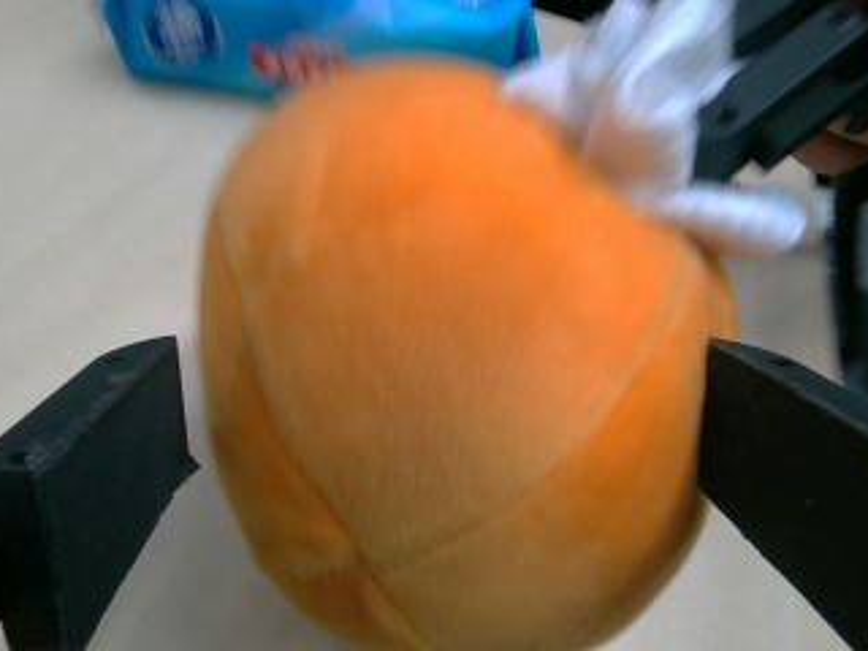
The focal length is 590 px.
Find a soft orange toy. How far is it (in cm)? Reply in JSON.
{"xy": [459, 318], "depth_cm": 7.9}
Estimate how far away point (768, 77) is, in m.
0.098
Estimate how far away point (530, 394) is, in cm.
7.7
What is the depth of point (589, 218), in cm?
9.2
